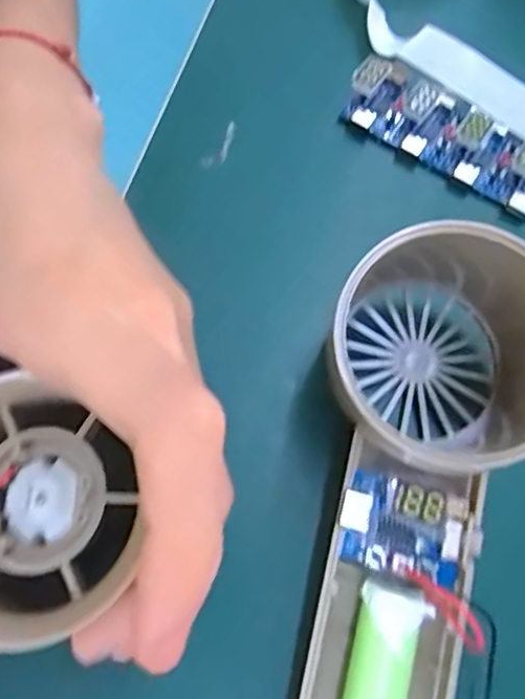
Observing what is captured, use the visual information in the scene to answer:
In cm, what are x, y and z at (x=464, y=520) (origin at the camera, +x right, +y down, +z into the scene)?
(4.9, 4.0, 16.4)

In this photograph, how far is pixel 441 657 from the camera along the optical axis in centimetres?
16.5

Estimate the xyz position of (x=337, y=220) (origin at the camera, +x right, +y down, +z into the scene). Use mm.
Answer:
(31, -56, 254)

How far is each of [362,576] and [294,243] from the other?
0.149m

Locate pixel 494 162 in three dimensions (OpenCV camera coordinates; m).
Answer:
(0.084, -0.070, 0.220)

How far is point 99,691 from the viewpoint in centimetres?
18.2

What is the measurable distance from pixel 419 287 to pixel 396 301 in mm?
11

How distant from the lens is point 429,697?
16.5cm

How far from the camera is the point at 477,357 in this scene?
199mm

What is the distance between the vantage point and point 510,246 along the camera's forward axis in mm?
152

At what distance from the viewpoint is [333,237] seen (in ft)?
0.842

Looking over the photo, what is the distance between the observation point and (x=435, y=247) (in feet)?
0.650

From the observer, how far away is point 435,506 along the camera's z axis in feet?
0.518

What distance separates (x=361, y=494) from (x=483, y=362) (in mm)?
63

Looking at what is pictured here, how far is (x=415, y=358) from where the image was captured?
19.9cm
